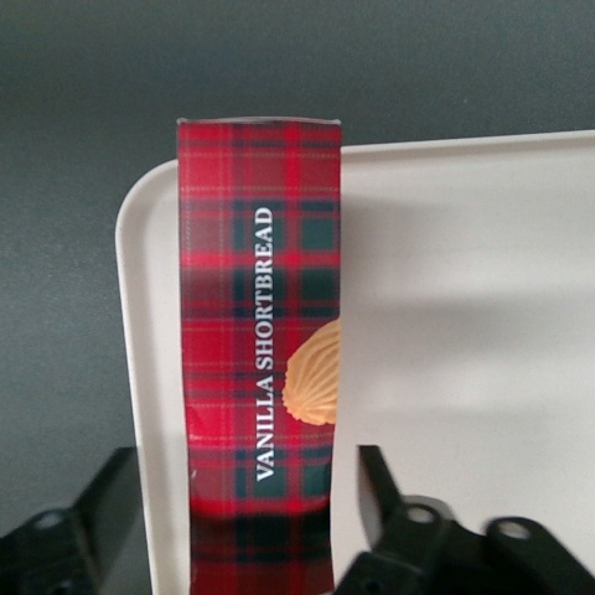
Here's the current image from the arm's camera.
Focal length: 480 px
Looking at the red cookie box near (258, 310) and the cream tray near (500, 310), the one closer to the robot's fingers is the red cookie box.
